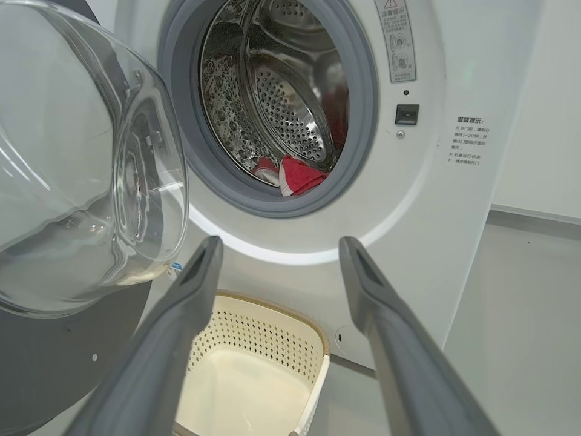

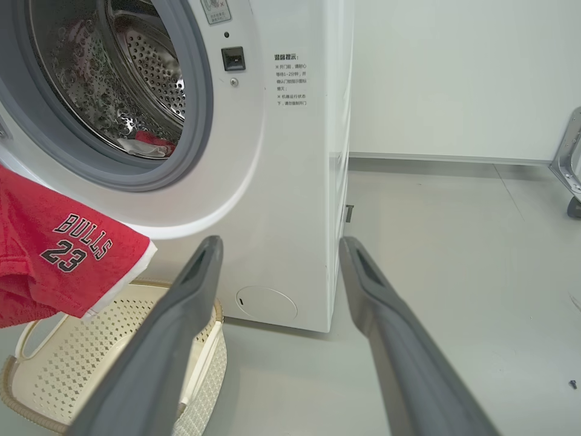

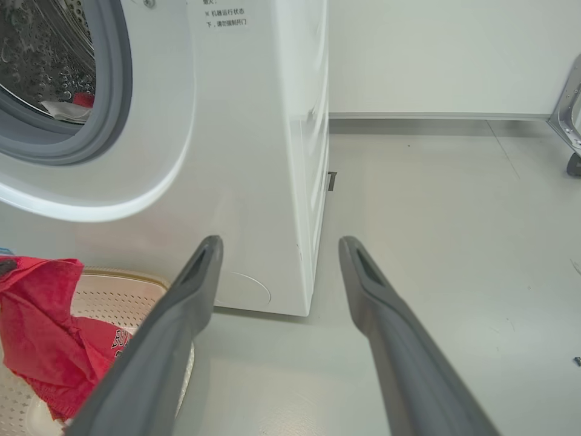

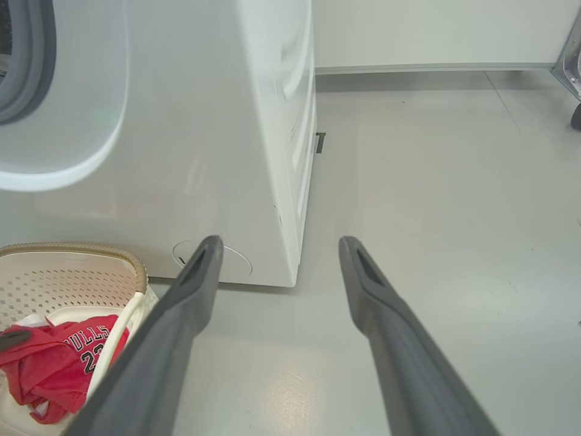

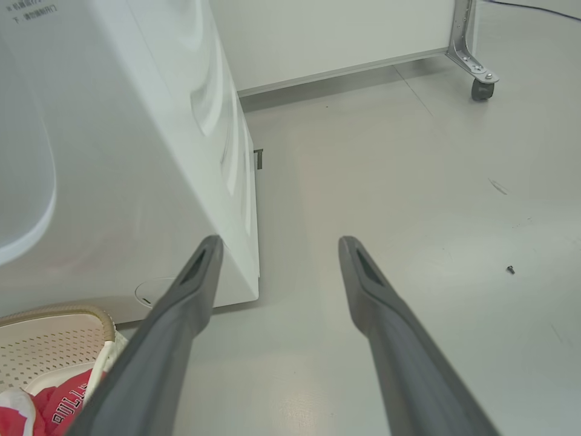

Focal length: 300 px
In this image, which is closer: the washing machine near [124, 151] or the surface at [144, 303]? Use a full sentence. Comparing the washing machine near [124, 151] with the surface at [144, 303], the nearer to the camera is the washing machine near [124, 151].
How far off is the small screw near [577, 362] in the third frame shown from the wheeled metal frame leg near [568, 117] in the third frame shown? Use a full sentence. Going straight from the wheeled metal frame leg near [568, 117] in the third frame shown to the small screw near [577, 362] in the third frame shown covers 0.596m.
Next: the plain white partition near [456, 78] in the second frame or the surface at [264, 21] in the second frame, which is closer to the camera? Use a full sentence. Between the plain white partition near [456, 78] in the second frame and the surface at [264, 21] in the second frame, the lens is nearest to the surface at [264, 21] in the second frame.
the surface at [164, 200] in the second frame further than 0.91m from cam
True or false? false
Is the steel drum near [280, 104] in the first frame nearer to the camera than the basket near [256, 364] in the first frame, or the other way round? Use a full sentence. Of the basket near [256, 364] in the first frame and the steel drum near [280, 104] in the first frame, nearest the camera position is the basket.
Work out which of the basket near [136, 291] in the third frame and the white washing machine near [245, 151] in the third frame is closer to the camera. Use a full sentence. Between the basket near [136, 291] in the third frame and the white washing machine near [245, 151] in the third frame, the one closer to the camera is the white washing machine.
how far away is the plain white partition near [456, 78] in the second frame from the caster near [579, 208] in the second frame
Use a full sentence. Measured in 3D, the distance from the caster near [579, 208] in the second frame to the plain white partition near [456, 78] in the second frame is 0.419m.
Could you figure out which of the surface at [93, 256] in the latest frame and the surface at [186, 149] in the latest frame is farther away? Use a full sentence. Between the surface at [93, 256] in the latest frame and the surface at [186, 149] in the latest frame, the greater distance from the camera belongs to the surface at [93, 256] in the latest frame.
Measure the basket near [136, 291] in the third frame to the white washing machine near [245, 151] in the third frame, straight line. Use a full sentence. The basket near [136, 291] in the third frame and the white washing machine near [245, 151] in the third frame are 0.282m apart.
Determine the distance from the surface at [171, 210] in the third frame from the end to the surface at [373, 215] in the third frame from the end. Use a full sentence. Between the surface at [171, 210] in the third frame from the end and the surface at [373, 215] in the third frame from the end, the distance is 0.439m.
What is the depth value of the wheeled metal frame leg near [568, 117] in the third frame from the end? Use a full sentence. The wheeled metal frame leg near [568, 117] in the third frame from the end sits 0.726m from the camera.
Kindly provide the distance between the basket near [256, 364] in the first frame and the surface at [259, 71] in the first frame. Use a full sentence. Between the basket near [256, 364] in the first frame and the surface at [259, 71] in the first frame, the distance is 0.630m.
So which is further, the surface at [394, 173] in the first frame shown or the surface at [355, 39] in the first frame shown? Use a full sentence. From the camera's viewpoint, the farther of the surface at [394, 173] in the first frame shown and the surface at [355, 39] in the first frame shown is the surface at [394, 173] in the first frame shown.
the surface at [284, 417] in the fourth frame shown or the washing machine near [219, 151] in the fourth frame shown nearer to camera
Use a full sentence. Checking the surface at [284, 417] in the fourth frame shown against the washing machine near [219, 151] in the fourth frame shown, the one with less depth is the washing machine near [219, 151] in the fourth frame shown.
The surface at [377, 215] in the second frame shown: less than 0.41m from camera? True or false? false
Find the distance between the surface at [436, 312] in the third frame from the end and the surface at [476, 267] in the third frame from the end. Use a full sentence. A straight line from the surface at [436, 312] in the third frame from the end to the surface at [476, 267] in the third frame from the end would be 0.125m long.
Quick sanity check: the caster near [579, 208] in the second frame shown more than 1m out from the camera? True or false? false
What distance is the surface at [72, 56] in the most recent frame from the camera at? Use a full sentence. The camera is separated from the surface at [72, 56] in the most recent frame by 0.167m.
